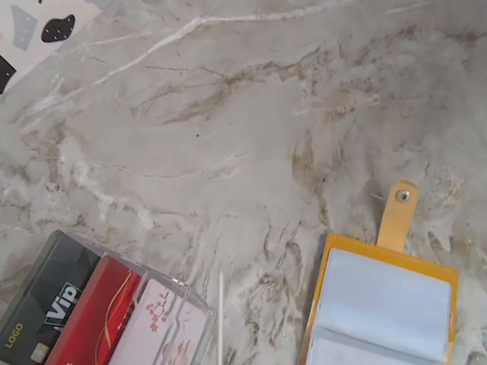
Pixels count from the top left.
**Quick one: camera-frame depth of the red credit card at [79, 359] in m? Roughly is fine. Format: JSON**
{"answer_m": 0.28}

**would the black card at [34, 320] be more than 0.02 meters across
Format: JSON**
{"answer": true}

